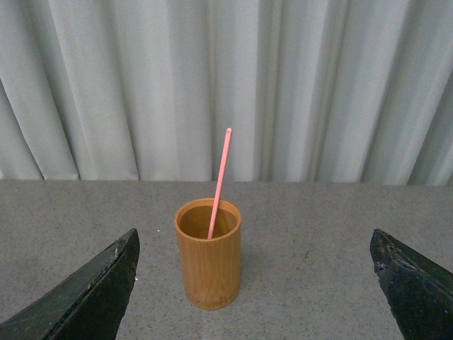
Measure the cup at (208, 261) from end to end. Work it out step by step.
Real span ~ 14.7 cm
Edges: (208, 198), (208, 309)
Span in pixels = 309 - 198 = 111 px
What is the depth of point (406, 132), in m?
0.613
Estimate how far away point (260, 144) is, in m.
0.631
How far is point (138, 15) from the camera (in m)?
0.505
